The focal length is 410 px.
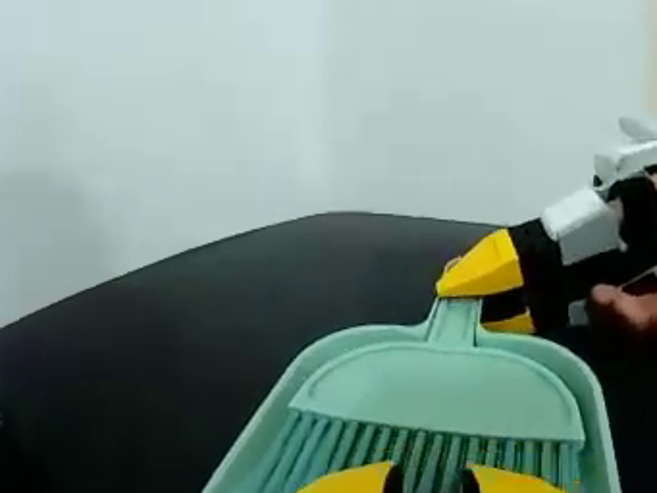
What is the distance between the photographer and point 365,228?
56.4 centimetres

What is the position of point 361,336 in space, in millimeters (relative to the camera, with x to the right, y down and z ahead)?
(13, 38, 170)

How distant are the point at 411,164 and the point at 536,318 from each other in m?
0.44

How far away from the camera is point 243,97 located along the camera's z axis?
582 millimetres

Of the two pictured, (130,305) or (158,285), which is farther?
(158,285)

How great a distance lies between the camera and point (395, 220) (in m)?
0.61

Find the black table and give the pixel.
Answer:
(131, 384)

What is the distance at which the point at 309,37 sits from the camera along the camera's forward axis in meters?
0.65

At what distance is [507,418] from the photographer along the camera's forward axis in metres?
0.12

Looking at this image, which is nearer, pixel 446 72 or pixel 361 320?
pixel 361 320

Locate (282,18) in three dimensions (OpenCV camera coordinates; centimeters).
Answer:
(-9.8, -37.3, 59.8)

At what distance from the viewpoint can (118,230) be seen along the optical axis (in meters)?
0.47

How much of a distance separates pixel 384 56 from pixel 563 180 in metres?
0.34

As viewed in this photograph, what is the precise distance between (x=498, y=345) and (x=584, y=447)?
6.0 centimetres

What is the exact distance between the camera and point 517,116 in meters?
0.49

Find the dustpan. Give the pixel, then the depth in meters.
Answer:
[424,393], 0.137 meters

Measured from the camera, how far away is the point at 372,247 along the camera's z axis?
465mm

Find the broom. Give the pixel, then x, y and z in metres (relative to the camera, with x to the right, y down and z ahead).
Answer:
(424, 461), at (0.028, 0.070, 0.116)

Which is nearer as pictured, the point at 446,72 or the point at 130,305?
the point at 130,305

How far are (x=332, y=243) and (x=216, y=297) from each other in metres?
0.19
